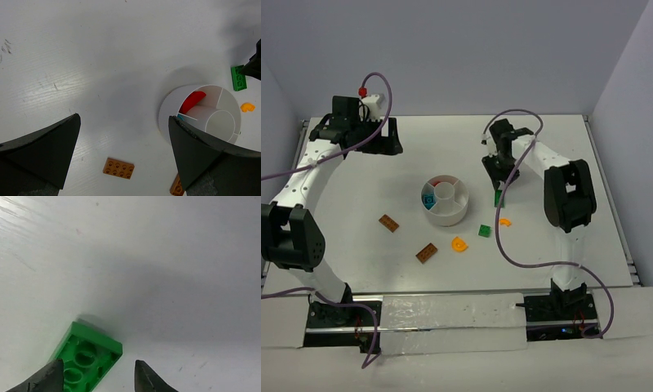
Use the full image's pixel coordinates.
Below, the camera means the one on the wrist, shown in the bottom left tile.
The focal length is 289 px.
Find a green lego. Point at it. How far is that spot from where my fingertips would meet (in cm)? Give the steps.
Where the fingertips would meet: at (97, 366), depth ≈ 14.9 cm
Green lego: at (85, 369), depth ≈ 16.8 cm
Forward = object depth − fingertip depth = 16.8 − 14.9 = 1.9 cm
Right of the fingertips ≈ -0.8 cm
Down from the fingertips ≈ 0.4 cm
Straight-line distance = √(forward² + right² + down²) = √(1.9² + (-0.8)² + 0.4²) = 2.1 cm
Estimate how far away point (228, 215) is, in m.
0.124
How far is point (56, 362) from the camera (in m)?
0.139
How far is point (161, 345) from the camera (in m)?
0.171
